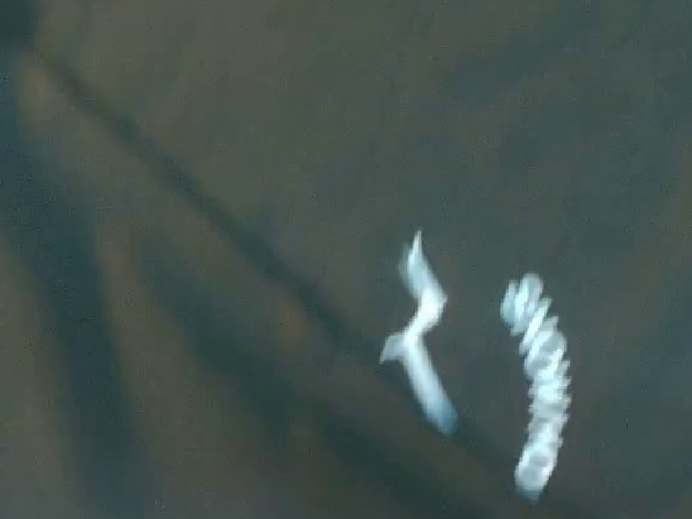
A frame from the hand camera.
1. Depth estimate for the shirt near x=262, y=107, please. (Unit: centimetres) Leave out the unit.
30.8
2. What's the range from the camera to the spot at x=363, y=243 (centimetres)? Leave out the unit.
30.3
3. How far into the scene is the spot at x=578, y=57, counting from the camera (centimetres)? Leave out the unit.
28.7
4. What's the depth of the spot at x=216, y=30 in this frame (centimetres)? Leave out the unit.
31.0
